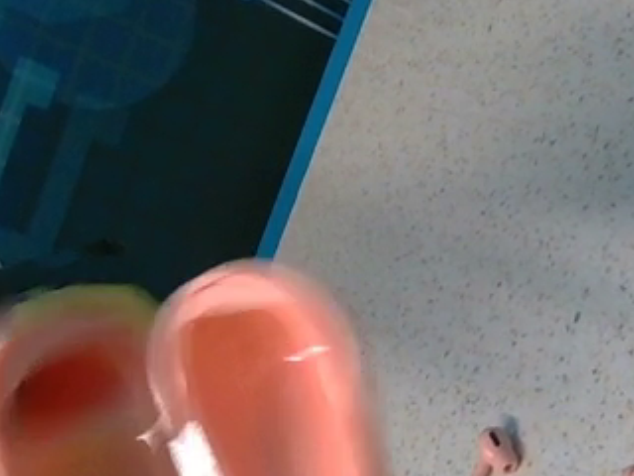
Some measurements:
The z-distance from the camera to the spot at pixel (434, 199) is 0.486 m.
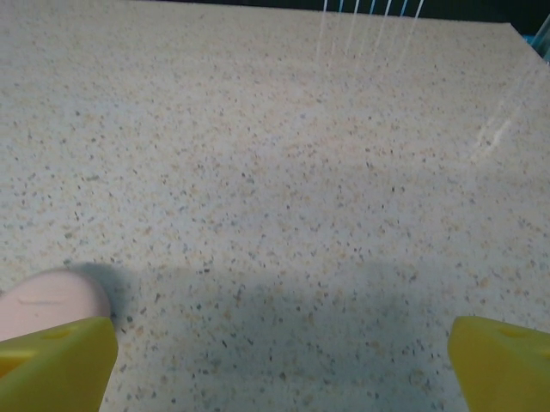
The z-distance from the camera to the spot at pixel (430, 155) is 0.246 m.
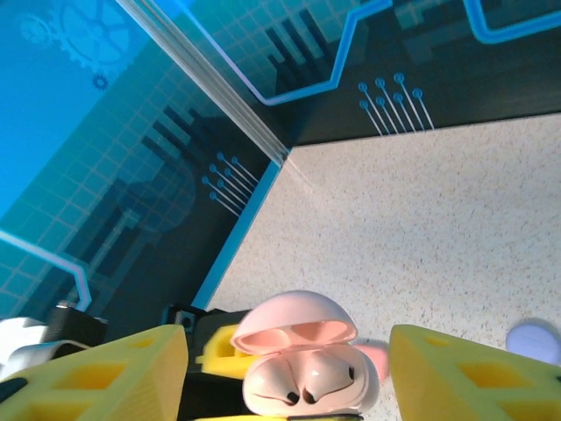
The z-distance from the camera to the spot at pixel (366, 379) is 0.116 m.
